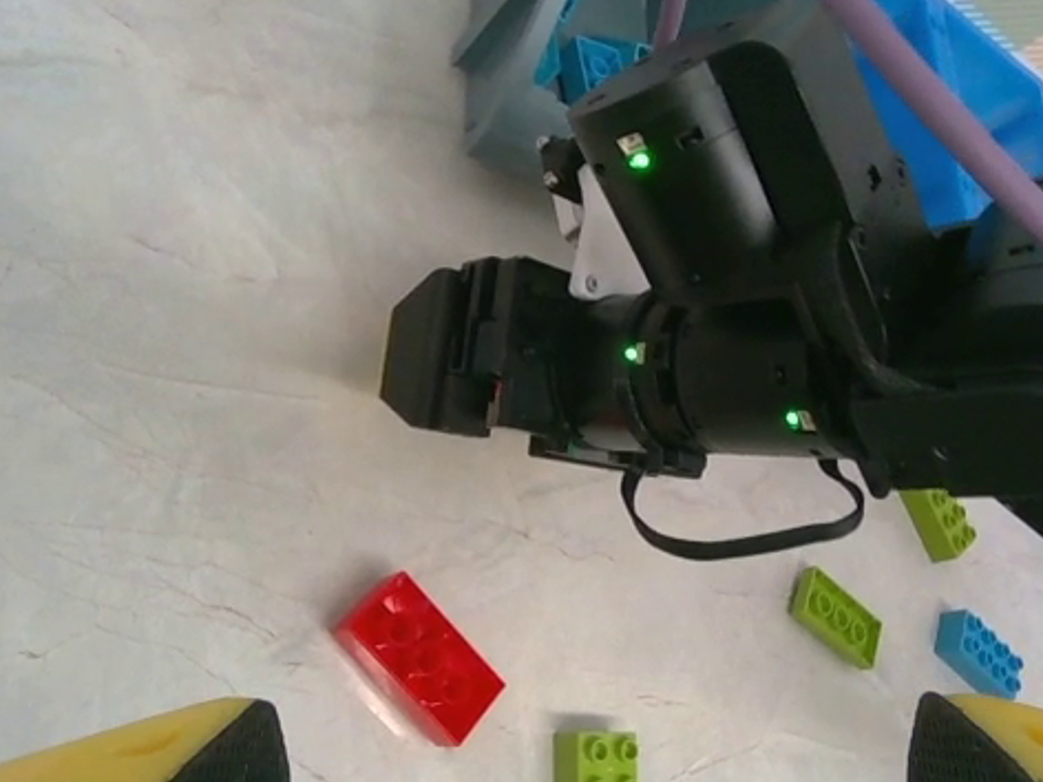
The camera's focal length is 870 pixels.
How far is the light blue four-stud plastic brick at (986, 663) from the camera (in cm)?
57.5
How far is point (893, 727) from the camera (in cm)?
51.6
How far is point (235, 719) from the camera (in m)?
0.082
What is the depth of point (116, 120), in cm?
34.7
